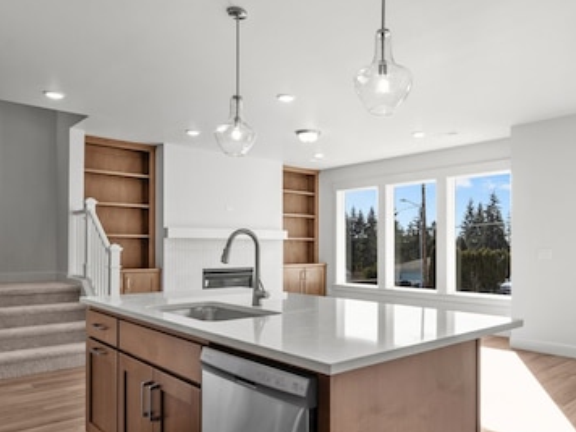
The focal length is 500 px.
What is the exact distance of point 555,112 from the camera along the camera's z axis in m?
4.95

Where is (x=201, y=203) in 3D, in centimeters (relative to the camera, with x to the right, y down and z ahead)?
(-117, -16, 712)

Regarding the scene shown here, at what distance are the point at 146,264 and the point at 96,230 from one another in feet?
5.13

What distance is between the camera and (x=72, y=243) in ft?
19.5

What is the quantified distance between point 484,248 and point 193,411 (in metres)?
5.65

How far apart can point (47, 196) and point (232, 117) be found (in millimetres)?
4180

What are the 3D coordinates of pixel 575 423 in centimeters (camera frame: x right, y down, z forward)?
(188, 135, 306)

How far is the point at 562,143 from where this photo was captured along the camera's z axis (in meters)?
5.10

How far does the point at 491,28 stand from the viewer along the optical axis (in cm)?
312

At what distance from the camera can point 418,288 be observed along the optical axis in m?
7.39

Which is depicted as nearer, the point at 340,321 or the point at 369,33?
the point at 340,321

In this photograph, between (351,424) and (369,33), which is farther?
(369,33)

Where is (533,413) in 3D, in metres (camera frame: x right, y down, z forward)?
(1.70, 1.37, 3.27)

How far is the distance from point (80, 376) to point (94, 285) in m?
1.23

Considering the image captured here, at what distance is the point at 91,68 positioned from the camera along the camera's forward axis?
4.09 m

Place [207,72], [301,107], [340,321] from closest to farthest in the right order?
[340,321]
[207,72]
[301,107]

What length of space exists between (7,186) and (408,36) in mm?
5059

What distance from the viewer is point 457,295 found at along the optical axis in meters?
6.76

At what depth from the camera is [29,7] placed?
10.1ft

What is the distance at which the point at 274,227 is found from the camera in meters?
7.80

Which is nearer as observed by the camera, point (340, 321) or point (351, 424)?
point (351, 424)

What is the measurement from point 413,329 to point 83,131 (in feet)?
17.8

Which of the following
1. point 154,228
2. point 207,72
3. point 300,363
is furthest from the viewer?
point 154,228
